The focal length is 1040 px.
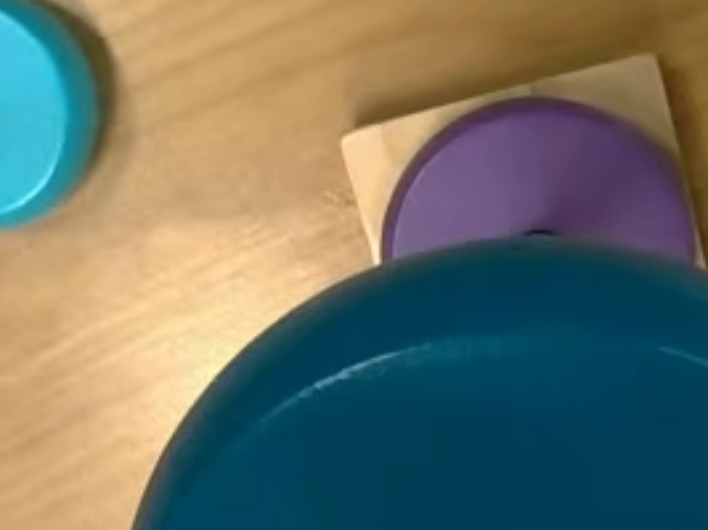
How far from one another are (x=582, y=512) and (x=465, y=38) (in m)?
0.221

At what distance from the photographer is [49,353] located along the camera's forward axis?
1.019ft

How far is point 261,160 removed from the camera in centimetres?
29.2

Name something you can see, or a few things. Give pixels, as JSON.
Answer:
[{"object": "dark blue ring", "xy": [539, 385]}]

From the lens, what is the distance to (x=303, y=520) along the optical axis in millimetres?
75

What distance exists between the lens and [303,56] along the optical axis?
28.5cm

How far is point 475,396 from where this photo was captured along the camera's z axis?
71 millimetres

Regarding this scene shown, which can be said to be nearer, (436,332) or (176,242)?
(436,332)

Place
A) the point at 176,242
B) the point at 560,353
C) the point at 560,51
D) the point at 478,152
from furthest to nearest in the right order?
1. the point at 176,242
2. the point at 560,51
3. the point at 478,152
4. the point at 560,353

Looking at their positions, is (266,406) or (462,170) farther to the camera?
(462,170)

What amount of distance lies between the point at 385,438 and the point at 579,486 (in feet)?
0.045

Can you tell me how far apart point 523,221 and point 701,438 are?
0.588 ft

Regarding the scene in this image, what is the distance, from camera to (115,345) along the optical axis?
0.308 metres

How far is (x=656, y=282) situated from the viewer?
0.074 meters

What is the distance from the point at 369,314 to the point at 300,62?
218 mm

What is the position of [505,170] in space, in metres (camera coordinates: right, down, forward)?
(0.036, -0.022, 0.245)

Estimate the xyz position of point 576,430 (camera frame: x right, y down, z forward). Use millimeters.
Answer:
(15, 11, 70)

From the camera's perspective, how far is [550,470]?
71 millimetres
